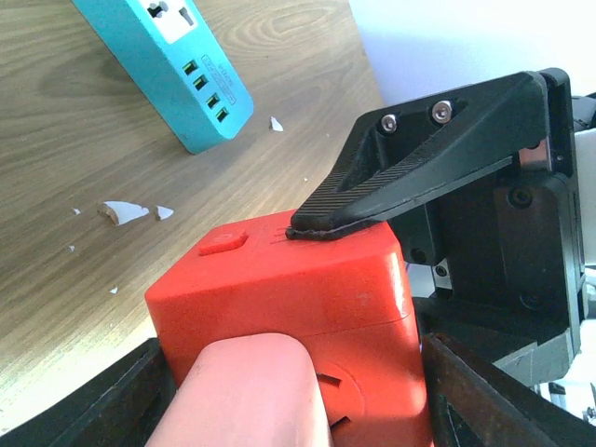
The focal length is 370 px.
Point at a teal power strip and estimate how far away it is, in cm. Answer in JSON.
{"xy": [162, 41], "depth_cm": 19.2}
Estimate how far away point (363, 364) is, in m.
0.08
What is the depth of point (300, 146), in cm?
35.8
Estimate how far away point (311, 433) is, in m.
0.06
